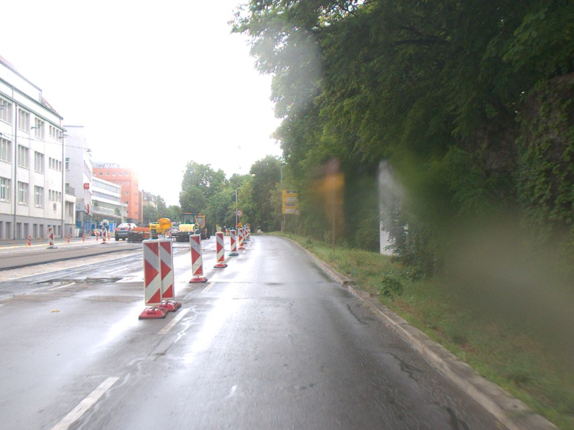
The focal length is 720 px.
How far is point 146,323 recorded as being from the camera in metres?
12.0

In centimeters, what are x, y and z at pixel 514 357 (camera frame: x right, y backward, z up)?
(244, -766, -146)

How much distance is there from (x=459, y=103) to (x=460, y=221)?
310 cm

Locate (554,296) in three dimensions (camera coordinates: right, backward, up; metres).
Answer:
(4.61, -12.31, -1.35)

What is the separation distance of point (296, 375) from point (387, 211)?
25799 millimetres

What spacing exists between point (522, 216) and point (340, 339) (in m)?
6.08

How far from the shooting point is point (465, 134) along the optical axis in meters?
16.0

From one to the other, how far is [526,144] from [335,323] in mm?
5640

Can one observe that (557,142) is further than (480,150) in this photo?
No

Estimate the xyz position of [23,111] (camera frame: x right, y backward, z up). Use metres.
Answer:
(-28.58, -78.27, 10.78)

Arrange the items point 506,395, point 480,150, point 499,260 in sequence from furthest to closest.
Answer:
point 480,150 → point 499,260 → point 506,395

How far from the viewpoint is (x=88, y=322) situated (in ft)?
36.9

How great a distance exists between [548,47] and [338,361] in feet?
24.3

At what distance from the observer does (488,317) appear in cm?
1057

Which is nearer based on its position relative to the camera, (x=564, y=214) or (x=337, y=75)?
(x=564, y=214)

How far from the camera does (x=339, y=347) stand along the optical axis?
364 inches

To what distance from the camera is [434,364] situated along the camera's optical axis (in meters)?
8.14

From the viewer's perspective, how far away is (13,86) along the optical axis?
74.9 metres

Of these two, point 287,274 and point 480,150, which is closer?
point 480,150

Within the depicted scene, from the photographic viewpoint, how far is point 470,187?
1461 cm

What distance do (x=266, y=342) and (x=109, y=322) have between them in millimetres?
3122

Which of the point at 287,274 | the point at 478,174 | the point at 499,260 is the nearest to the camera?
the point at 478,174

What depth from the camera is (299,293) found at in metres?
16.1
